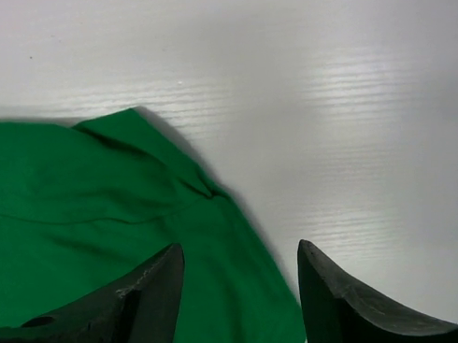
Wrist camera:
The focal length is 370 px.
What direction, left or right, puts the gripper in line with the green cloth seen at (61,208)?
left

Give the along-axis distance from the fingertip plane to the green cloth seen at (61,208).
75mm

